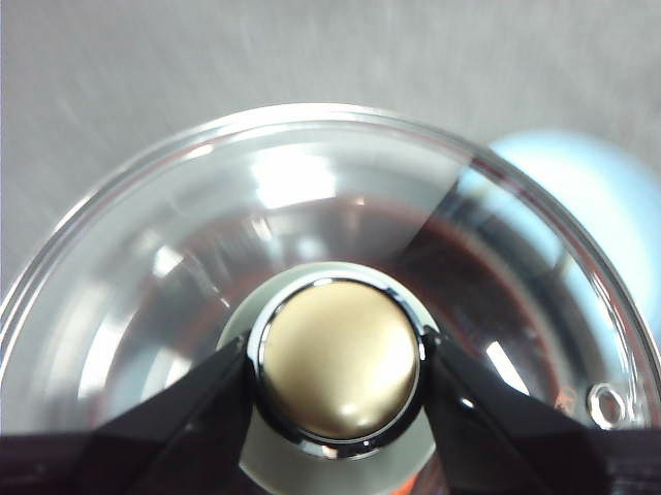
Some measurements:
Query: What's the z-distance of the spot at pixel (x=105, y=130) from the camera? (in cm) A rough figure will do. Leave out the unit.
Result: 42
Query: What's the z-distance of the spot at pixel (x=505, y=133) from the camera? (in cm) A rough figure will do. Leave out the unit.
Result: 45
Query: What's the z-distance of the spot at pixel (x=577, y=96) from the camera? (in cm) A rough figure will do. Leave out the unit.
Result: 47
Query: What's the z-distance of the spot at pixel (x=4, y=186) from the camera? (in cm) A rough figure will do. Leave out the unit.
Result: 39
